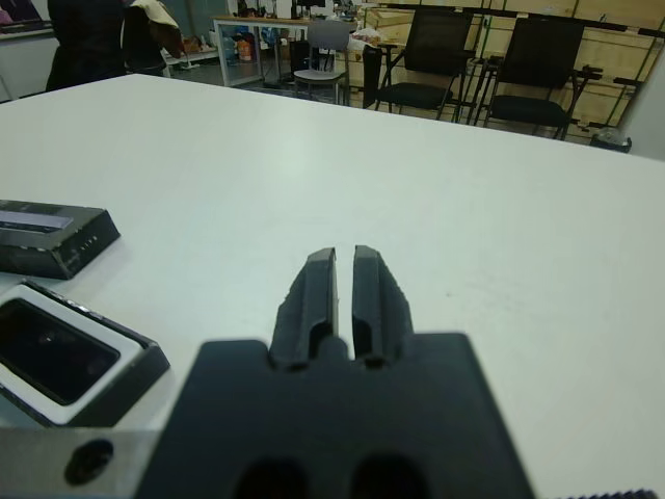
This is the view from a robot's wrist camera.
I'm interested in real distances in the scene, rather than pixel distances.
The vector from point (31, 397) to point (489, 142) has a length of 53.1cm.
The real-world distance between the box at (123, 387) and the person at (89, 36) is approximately 218.2cm.
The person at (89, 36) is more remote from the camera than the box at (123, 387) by 136.5cm.
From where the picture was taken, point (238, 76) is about 392.0cm away.
